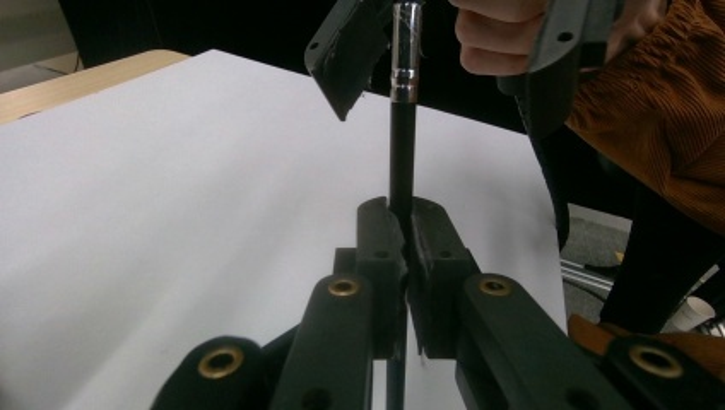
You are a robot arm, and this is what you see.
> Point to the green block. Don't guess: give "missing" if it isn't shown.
missing
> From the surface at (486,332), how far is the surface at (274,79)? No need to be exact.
Going straight from the surface at (486,332) to the surface at (274,79) covers 19 inches.
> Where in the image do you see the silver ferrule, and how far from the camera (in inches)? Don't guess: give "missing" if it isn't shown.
(406,60), 3 inches
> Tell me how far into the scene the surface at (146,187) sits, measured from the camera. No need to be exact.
From the lens, the surface at (146,187) is about 12 inches away.
